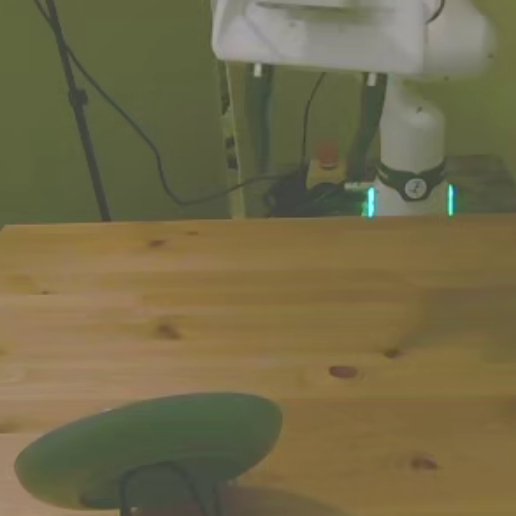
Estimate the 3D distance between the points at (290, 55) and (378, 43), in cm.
8.0
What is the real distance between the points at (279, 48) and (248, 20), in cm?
4.0
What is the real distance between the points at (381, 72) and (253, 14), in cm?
12.8
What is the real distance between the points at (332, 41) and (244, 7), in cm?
9.0
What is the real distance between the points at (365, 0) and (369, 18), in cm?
1.6
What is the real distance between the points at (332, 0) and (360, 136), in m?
0.120
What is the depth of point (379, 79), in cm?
61.1
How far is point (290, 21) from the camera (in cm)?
61.5
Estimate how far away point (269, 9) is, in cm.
62.1
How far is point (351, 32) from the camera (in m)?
0.602
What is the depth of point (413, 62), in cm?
59.2
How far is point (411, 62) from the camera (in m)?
0.593
